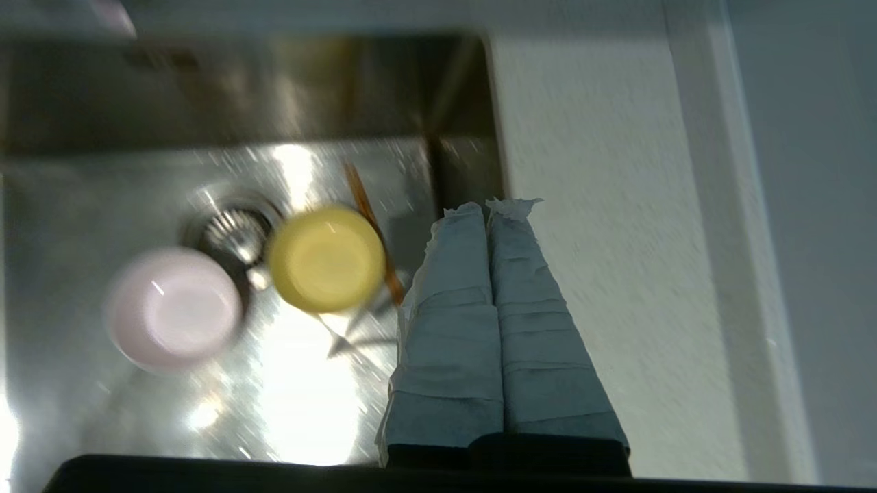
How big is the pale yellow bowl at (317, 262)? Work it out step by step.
Real size: about 12.5 cm
Opposite edges: (272, 275), (381, 246)
Size in the image = sqrt((381 - 272)^2 + (275 - 246)^2) = 113 px
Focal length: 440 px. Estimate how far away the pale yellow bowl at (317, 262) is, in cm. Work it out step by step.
Depth = focal length * real size / size in the image = 440 * 12.5 / 113 = 48.7 cm
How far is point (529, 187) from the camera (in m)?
0.345
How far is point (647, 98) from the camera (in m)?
0.382
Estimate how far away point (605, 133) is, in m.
0.367
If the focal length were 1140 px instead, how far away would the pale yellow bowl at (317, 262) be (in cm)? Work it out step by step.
Depth = focal length * real size / size in the image = 1140 * 12.5 / 113 = 126.1 cm
